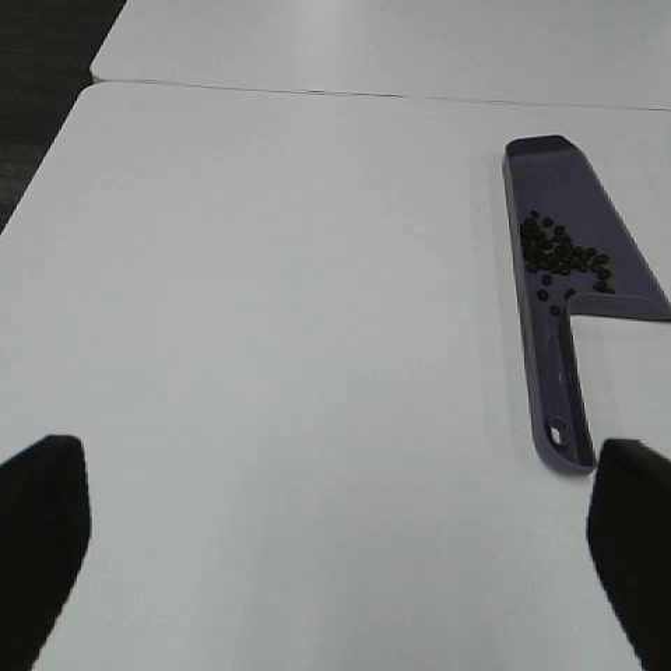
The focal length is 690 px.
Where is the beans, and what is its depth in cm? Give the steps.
Location: (566, 257)
Edges: (520, 232), (610, 293)
Span in pixels = sqrt((610 - 520)^2 + (293 - 232)^2) = 109 px
Real span: about 8.0 cm
Depth = focal length * real span / span in pixels = 690 * 8.0 / 109 = 50.6 cm
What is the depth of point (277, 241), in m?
0.528
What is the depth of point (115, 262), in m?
0.508
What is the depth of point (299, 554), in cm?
37.3
